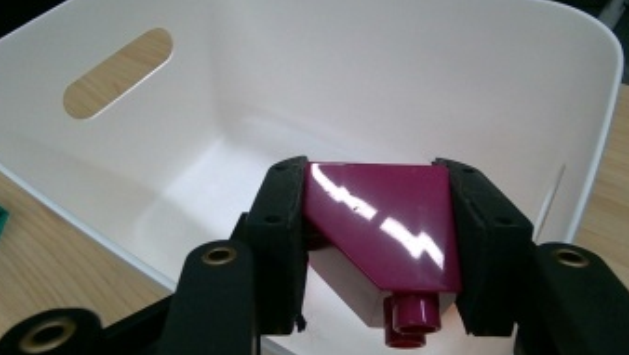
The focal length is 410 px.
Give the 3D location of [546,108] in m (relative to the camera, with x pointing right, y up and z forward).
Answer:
(0.115, 0.034, 0.194)

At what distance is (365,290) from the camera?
0.287ft

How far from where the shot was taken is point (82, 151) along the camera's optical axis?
10.09 inches

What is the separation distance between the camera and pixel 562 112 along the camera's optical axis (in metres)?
0.184

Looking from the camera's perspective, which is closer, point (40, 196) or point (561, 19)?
point (40, 196)

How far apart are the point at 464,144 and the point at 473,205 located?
0.178 m

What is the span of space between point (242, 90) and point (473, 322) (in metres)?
0.290

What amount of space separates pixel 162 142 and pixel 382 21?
0.592 ft

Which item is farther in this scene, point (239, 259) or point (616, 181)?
point (616, 181)

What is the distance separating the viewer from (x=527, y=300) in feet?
0.233

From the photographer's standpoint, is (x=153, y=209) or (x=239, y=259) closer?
(x=239, y=259)

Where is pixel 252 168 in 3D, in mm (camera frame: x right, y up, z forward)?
(-49, 7, 325)

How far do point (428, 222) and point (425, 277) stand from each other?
0.013 meters

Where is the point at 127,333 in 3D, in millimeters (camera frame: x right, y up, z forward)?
(-29, -24, 65)

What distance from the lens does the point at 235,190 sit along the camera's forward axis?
314mm

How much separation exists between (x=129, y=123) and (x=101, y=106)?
157 mm

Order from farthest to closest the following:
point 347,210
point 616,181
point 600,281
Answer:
point 616,181 → point 347,210 → point 600,281

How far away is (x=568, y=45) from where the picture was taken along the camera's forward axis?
17.1cm

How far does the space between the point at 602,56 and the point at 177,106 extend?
0.262m

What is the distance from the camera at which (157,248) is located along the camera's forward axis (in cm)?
29.0

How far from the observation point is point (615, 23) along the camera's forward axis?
138.1 centimetres

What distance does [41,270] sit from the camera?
0.977ft

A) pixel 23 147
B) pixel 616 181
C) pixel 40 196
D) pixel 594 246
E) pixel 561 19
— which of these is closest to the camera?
pixel 40 196
